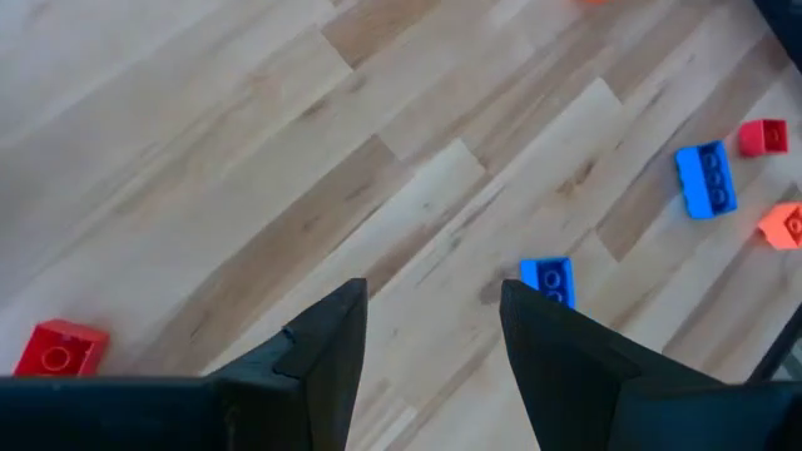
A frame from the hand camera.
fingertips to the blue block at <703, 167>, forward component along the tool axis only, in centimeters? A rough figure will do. 26
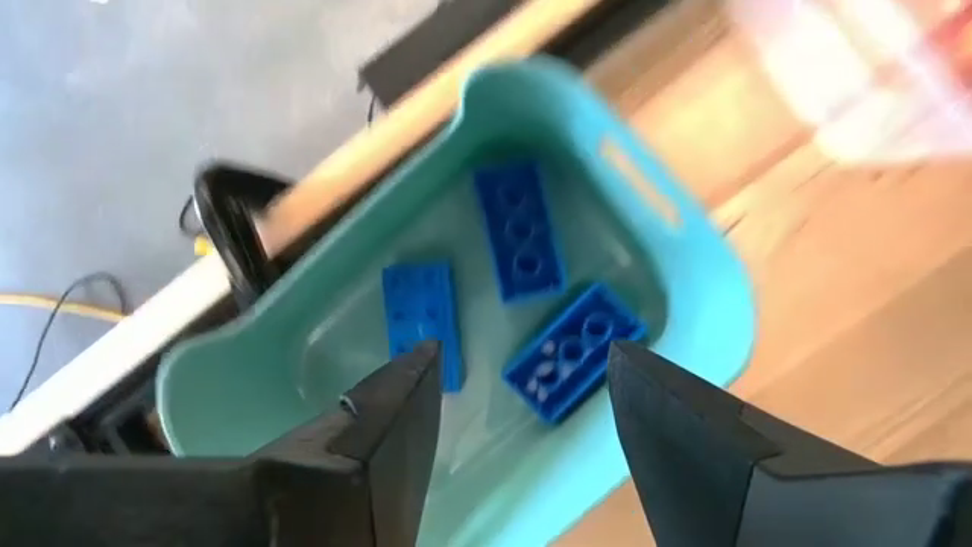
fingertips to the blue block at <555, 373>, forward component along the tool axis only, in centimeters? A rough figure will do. 11
